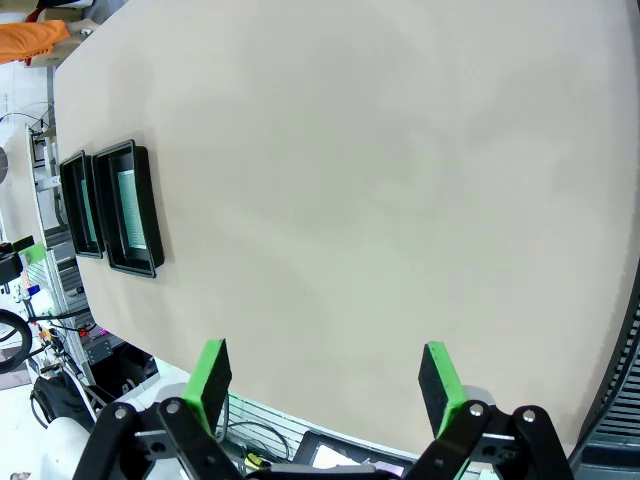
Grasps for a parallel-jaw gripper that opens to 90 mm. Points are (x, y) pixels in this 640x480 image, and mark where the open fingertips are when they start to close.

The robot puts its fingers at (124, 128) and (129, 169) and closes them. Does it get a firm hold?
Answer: Yes

